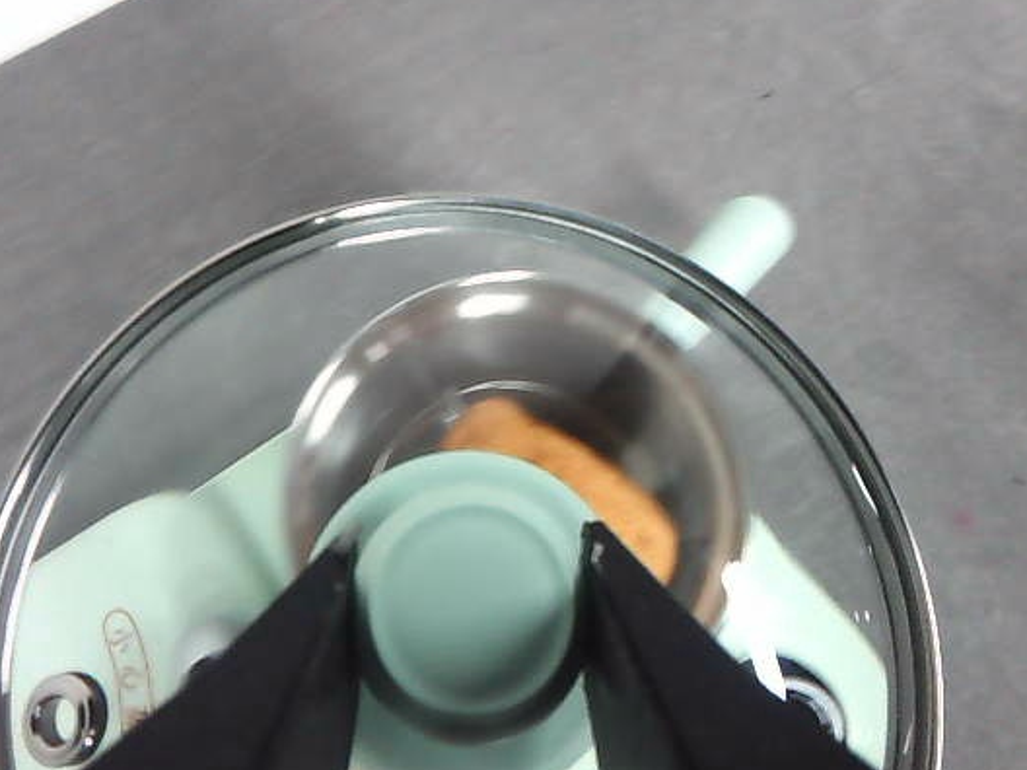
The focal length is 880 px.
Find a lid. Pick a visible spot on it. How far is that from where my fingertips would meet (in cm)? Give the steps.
Where the fingertips would meet: at (476, 559), depth ~ 12.3 cm
Lid: at (168, 496), depth ~ 34.9 cm
Forward = object depth - fingertip depth = 34.9 - 12.3 = 22.6 cm
Right of the fingertips ~ -12.0 cm
Down from the fingertips ~ 2.9 cm
Distance = sqrt(forward**2 + right**2 + down**2) = sqrt(22.6**2 + (-12.0)**2 + 2.9**2) = 25.8 cm
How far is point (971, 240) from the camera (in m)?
0.49
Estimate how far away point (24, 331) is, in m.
0.47
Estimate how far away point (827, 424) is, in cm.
16.8
